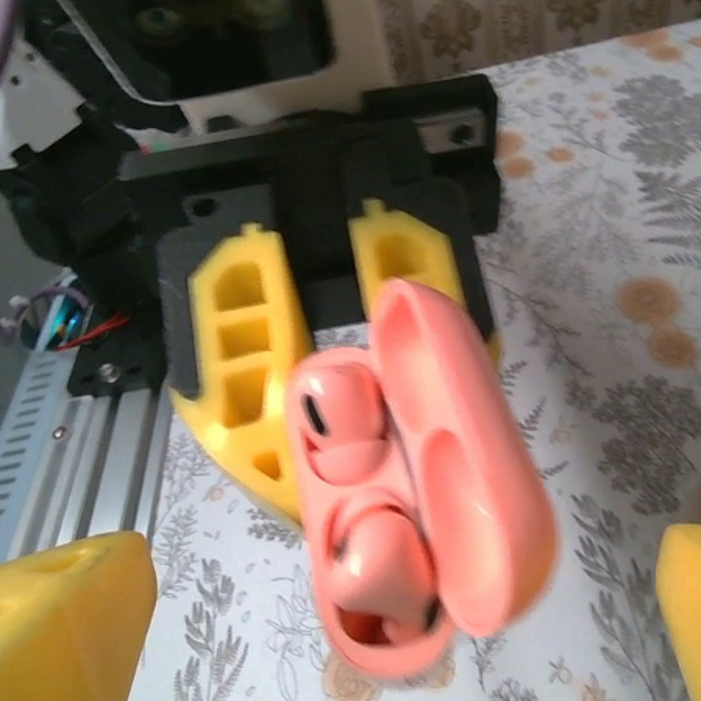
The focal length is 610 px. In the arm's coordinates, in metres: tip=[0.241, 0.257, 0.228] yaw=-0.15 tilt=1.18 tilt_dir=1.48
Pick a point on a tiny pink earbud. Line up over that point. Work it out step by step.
Tiny pink earbud: pixel (381, 572)
Going straight down, the gripper lands at: (405, 558)
Error right in the image ≈ -0.003 m
Error up in the image ≈ -0.003 m
Image right, in the arm's axes = (cos(yaw), sin(yaw)) = (cos(-0.15), sin(-0.15)) = (0.989, -0.149)
Image up, in the arm's axes = (-sin(yaw), cos(yaw)) = (0.149, 0.989)
Move = error right × image right + error up × image up = -0.003 × (0.989, -0.149) + (-0.003) × (0.149, 0.989) = (-0.003, -0.003) m
New position = tip + move = (0.241, 0.257) + (-0.003, -0.003) = (0.238, 0.254) m
Distance to move = √((-0.003)² + (-0.003)²) = 0.004 m
Lined up already (within 0.02 m)? 0.004 < 0.02, so yes
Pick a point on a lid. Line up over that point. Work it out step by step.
Lid: pixel (489, 520)
Going straight down, the gripper lands at: (405, 558)
Error right in the image ≈ 0.013 m
Error up in the image ≈ -0.001 m
Image right, in the arm's axes = (cos(yaw), sin(yaw)) = (cos(-0.15), sin(-0.15)) = (0.989, -0.149)
Image up, in the arm's axes = (-sin(yaw), cos(yaw)) = (0.149, 0.989)
Move = error right × image right + error up × image up = 0.013 × (0.989, -0.149) + (-0.001) × (0.149, 0.989) = (0.013, -0.003) m
New position = tip + move = (0.241, 0.257) + (0.013, -0.003) = (0.254, 0.254) m
Distance to move = √(0.013² + (-0.003)²) = 0.013 m
Lined up already (within 0.02 m)? 0.013 < 0.02, so yes
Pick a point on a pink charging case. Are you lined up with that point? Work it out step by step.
Pink charging case: pixel (433, 537)
Going straight down, the gripper lands at: (405, 558)
Error right in the image ≈ 0.005 m
Error up in the image ≈ 0.003 m
Image right, in the arm's axes = (cos(yaw), sin(yaw)) = (cos(-0.15), sin(-0.15)) = (0.989, -0.149)
Image up, in the arm's axes = (-sin(yaw), cos(yaw)) = (0.149, 0.989)
Move = error right × image right + error up × image up = 0.005 × (0.989, -0.149) + 0.003 × (0.149, 0.989) = (0.005, 0.002) m
New position = tip + move = (0.241, 0.257) + (0.005, 0.002) = (0.246, 0.259) m
Distance to move = √(0.005² + 0.002²) = 0.005 m
Lined up (within 0.02 m)? 0.005 < 0.02, so yes
